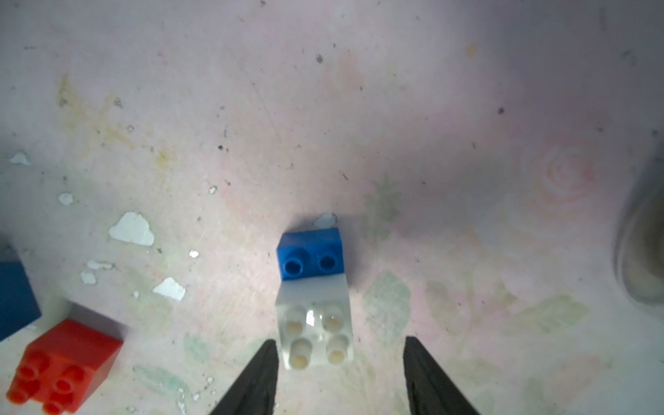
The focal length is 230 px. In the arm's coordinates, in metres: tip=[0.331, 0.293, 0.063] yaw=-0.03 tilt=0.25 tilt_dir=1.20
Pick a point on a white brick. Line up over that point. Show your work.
White brick: pixel (315, 331)
Spot straight below the gripper: (334, 335)
Error right in the image ≈ -0.008 m
Error up in the image ≈ 0.001 m
Image right, in the arm's axes = (cos(yaw), sin(yaw)) = (cos(-0.03), sin(-0.03)) = (1.000, -0.030)
Image up, in the arm's axes = (-sin(yaw), cos(yaw)) = (0.030, 1.000)
Move = error right × image right + error up × image up = -0.008 × (1.000, -0.030) + 0.001 × (0.030, 1.000) = (-0.008, 0.001) m
Target = tip + move = (0.331, 0.293) + (-0.008, 0.001) = (0.323, 0.294) m
Length of the move = √((-0.008)² + 0.001²) = 0.008 m
Lined up before the move (within 0.02 m)? 0.008 < 0.02, so yes
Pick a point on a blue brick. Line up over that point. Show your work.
Blue brick: pixel (311, 257)
Spot straight below the gripper: (334, 335)
Error right in the image ≈ -0.010 m
Error up in the image ≈ 0.026 m
Image right, in the arm's axes = (cos(yaw), sin(yaw)) = (cos(-0.03), sin(-0.03)) = (1.000, -0.030)
Image up, in the arm's axes = (-sin(yaw), cos(yaw)) = (0.030, 1.000)
Move = error right × image right + error up × image up = -0.010 × (1.000, -0.030) + 0.026 × (0.030, 1.000) = (-0.009, 0.026) m
Target = tip + move = (0.331, 0.293) + (-0.009, 0.026) = (0.322, 0.319) m
Length of the move = √((-0.009)² + 0.026²) = 0.028 m
Lined up before the move (within 0.02 m)? 0.028 ≥ 0.02, so no
